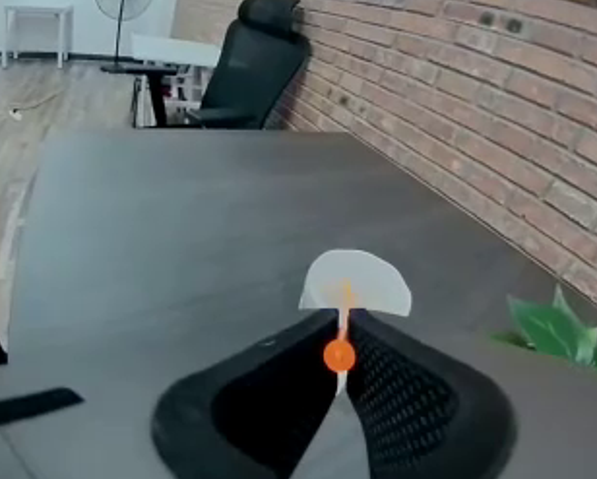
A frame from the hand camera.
If I'm looking through this camera, how far away is the point at <322, 227>?
A. 72.3 cm
B. 47.8 cm
B
Check if the point at <566, 154> is closer to camera than the point at <78, 123>.
A. No
B. Yes
B
Depth of the point at <371, 200> from the viewer?
A. 168.0 cm
B. 33.8 cm
C. 57.7 cm
D. 98.5 cm
C
Let me know the depth of the point at <592, 268>.
A. 41.1 cm
B. 66.2 cm
C. 25.6 cm
A
Give the depth of the point at <491, 206> relative to the camera.
A. 37.7 cm
B. 56.9 cm
B
